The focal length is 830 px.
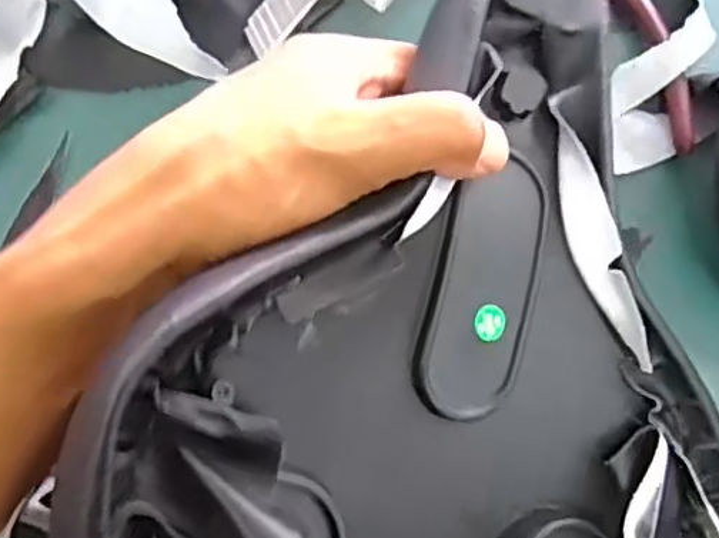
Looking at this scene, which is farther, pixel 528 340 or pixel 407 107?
pixel 528 340

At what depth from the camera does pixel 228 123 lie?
0.213 meters

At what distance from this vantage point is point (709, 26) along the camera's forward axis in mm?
315

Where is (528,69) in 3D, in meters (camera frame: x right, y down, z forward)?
(0.054, -0.063, 0.254)

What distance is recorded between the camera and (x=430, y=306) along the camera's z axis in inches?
9.08

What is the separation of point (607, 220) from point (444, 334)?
0.059 metres

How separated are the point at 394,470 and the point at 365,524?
1.6cm

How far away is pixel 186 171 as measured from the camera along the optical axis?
0.204m

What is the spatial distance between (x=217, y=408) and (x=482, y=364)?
78 mm

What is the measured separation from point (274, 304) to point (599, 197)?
10.1 cm

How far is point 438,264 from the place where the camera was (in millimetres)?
232

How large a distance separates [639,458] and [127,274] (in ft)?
0.497

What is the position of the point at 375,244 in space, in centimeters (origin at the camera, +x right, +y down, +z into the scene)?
(0.5, -0.7, 21.4)

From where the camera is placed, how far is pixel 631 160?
319 millimetres

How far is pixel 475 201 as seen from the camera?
0.772 feet

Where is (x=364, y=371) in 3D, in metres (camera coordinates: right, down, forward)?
(0.002, 0.027, 0.229)

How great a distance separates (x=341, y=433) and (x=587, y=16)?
0.146m

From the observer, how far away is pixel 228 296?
0.192 meters

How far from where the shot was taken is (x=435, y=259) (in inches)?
9.16
